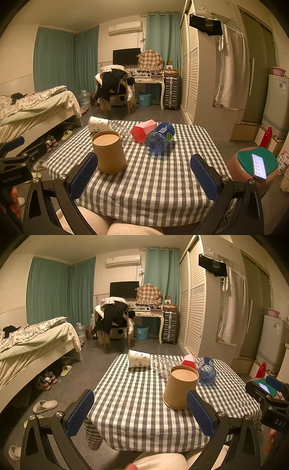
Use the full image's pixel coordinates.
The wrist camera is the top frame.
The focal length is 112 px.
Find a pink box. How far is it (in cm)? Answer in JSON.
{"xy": [143, 130], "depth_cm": 35.5}
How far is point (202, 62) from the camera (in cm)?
89.2
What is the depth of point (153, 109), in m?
2.317
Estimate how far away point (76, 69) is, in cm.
277.9
